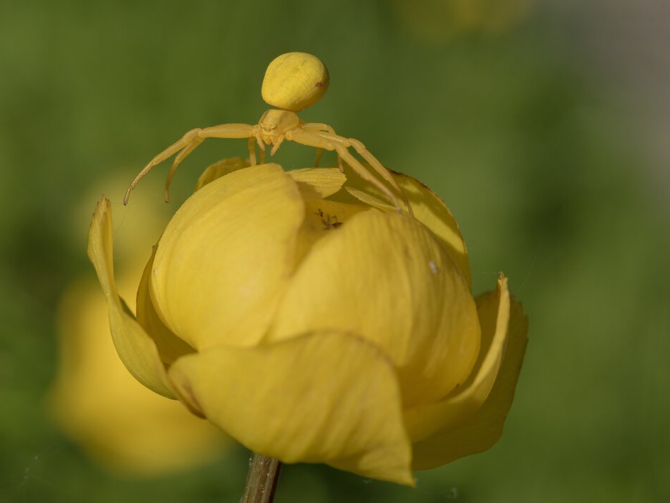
Farther one, the outer petal at pixel [303, 402] or the yellow crab spider?
Answer:
the yellow crab spider
